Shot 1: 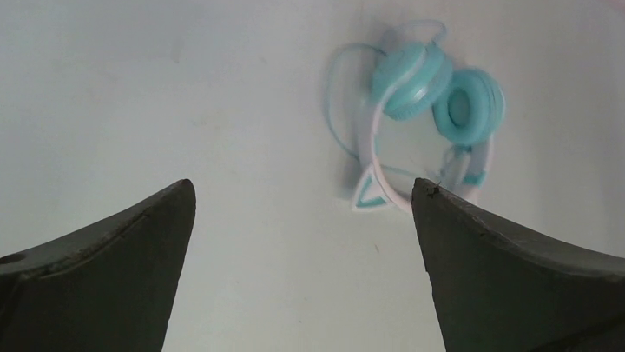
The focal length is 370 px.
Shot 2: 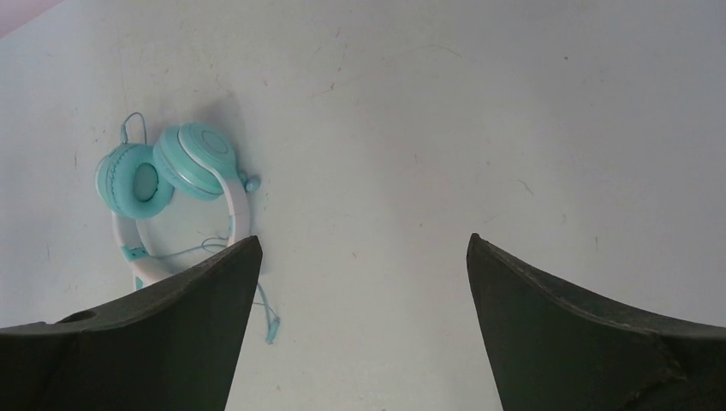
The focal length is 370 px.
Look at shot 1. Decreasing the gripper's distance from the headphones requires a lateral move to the right.
